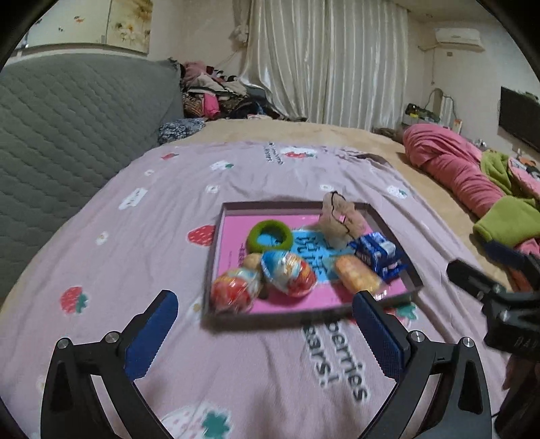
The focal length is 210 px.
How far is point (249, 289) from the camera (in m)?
0.23
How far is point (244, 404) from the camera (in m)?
0.15
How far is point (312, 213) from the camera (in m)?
0.41
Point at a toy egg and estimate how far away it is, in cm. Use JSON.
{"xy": [286, 270], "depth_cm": 24.2}
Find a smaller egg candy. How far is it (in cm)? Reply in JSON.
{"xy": [233, 293], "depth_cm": 21.5}
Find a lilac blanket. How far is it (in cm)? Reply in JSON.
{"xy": [308, 381], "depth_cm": 17.4}
